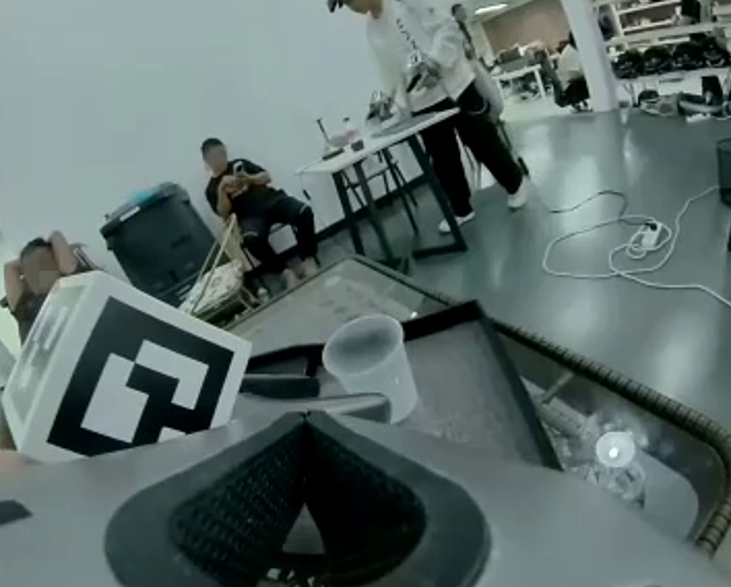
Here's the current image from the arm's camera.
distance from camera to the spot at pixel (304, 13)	6.8ft.
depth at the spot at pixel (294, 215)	6.5ft.
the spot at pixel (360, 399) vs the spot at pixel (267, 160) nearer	The spot at pixel (360, 399).
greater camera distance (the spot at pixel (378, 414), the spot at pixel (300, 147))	The spot at pixel (300, 147).
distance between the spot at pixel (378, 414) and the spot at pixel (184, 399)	0.4ft.
